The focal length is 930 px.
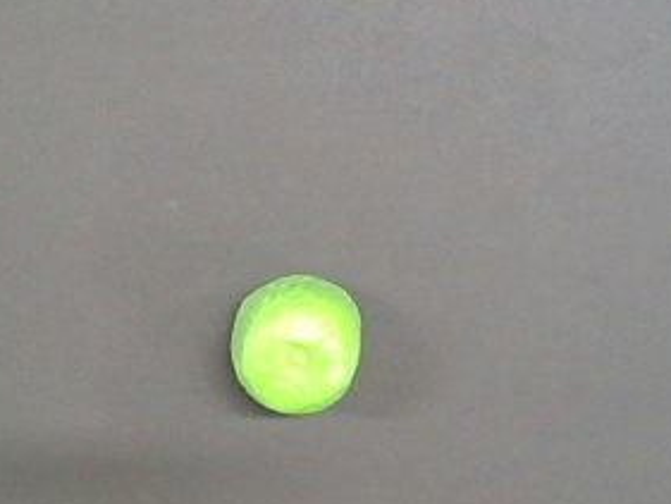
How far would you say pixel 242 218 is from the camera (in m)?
0.523

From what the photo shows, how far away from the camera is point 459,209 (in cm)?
53.3

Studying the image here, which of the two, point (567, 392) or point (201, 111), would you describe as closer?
point (201, 111)

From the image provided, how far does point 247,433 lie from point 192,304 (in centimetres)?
8.3

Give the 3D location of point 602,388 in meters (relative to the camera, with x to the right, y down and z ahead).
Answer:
(0.156, 0.081, 0.553)

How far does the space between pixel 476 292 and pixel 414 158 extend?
8.5 centimetres

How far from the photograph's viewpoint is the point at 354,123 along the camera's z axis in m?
0.522

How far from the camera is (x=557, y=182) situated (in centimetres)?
53.6

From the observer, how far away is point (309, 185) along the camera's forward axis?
524 millimetres

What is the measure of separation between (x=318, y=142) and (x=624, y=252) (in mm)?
186

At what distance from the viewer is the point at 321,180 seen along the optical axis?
0.524 metres

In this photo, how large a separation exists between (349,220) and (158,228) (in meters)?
0.108

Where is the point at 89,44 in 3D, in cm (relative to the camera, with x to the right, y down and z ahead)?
(-13.5, -11.3, 50.4)

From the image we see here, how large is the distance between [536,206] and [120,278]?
0.783ft

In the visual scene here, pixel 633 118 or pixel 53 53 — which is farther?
pixel 633 118

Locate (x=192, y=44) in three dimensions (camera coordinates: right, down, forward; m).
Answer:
(-0.079, -0.113, 0.509)

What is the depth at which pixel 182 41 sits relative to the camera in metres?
0.509

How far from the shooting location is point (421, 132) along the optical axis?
52.6cm

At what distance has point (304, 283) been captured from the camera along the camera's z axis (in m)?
0.494

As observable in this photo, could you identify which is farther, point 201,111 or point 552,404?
point 552,404

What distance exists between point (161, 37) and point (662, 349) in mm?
337
